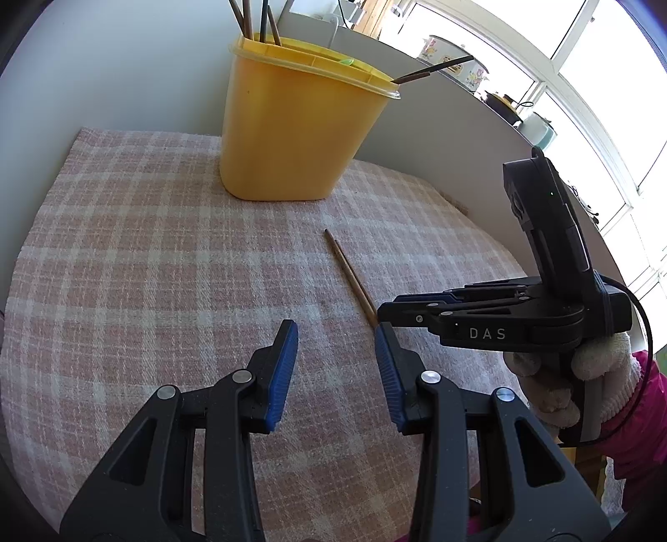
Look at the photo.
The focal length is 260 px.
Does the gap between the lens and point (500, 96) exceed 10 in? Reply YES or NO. YES.
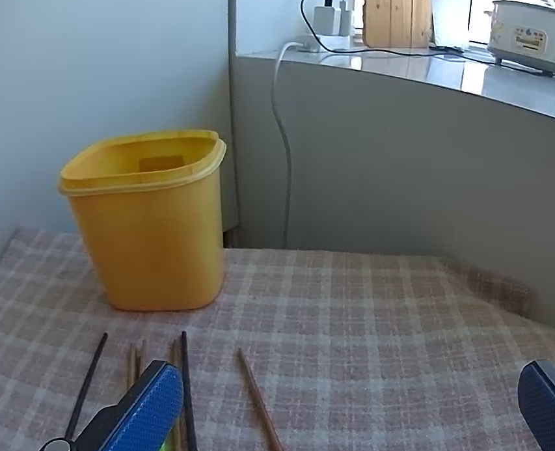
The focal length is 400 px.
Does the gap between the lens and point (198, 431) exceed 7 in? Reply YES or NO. YES.
